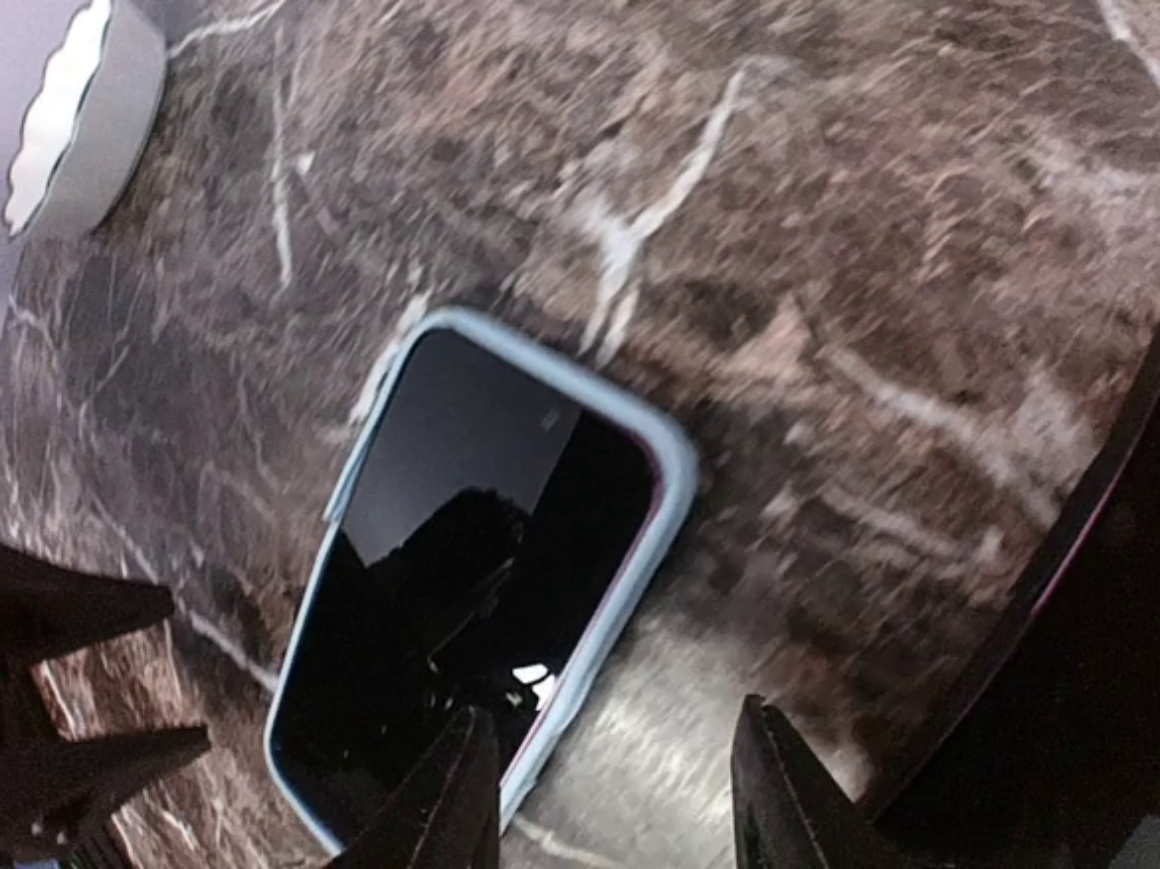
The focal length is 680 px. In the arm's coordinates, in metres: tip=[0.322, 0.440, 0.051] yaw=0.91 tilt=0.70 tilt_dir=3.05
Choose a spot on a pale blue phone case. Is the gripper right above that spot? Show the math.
Pale blue phone case: at (658, 432)
Where the gripper would land: (693, 678)
Error right in the image ≈ -0.003 m
Error up in the image ≈ 0.048 m
Image right, in the arm's axes = (cos(yaw), sin(yaw)) = (cos(0.91), sin(0.91)) = (0.614, 0.790)
Image up, in the arm's axes = (-sin(yaw), cos(yaw)) = (-0.790, 0.614)
Move = error right × image right + error up × image up = -0.003 × (0.614, 0.790) + 0.048 × (-0.790, 0.614) = (-0.040, 0.027) m
Target = tip + move = (0.322, 0.440) + (-0.040, 0.027) = (0.282, 0.467) m
Distance to move = √((-0.040)² + 0.027²) = 0.048 m
Lined up (within 0.02 m)? 0.048 ≥ 0.02, so no
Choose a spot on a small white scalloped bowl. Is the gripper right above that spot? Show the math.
Small white scalloped bowl: at (90, 115)
Where the gripper would land: (693, 678)
Error right in the image ≈ -0.253 m
Error up in the image ≈ 0.191 m
Image right, in the arm's axes = (cos(yaw), sin(yaw)) = (cos(0.91), sin(0.91)) = (0.614, 0.790)
Image up, in the arm's axes = (-sin(yaw), cos(yaw)) = (-0.790, 0.614)
Move = error right × image right + error up × image up = -0.253 × (0.614, 0.790) + 0.191 × (-0.790, 0.614) = (-0.306, -0.083) m
Target = tip + move = (0.322, 0.440) + (-0.306, -0.083) = (0.016, 0.357) m
Distance to move = √((-0.306)² + (-0.083)²) = 0.317 m
Lined up (within 0.02 m)? 0.317 ≥ 0.02, so no
